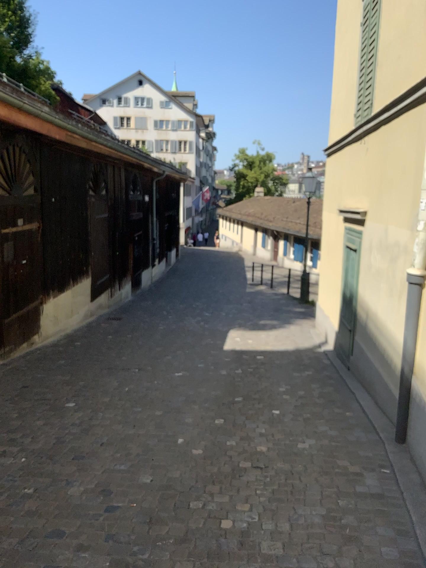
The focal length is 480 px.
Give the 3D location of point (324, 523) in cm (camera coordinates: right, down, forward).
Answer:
(62, 136, 269)

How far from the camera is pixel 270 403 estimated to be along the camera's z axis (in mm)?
4945

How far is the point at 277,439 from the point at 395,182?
8.46 ft

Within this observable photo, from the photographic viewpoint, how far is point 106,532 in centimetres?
260

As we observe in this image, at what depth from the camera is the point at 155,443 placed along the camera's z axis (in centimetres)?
390

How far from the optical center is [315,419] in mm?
4473

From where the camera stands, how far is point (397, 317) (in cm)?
411

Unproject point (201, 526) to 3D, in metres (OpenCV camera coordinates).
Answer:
(-0.07, 1.37, 2.68)

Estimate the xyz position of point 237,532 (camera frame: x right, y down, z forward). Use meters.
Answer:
(0.13, 1.37, 2.62)

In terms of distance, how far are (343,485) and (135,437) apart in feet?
5.79

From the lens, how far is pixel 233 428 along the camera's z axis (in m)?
4.26

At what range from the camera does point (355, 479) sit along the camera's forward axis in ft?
10.6

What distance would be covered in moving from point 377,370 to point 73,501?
3029 mm

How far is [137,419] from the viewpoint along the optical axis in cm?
448

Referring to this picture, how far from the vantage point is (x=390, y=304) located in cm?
432
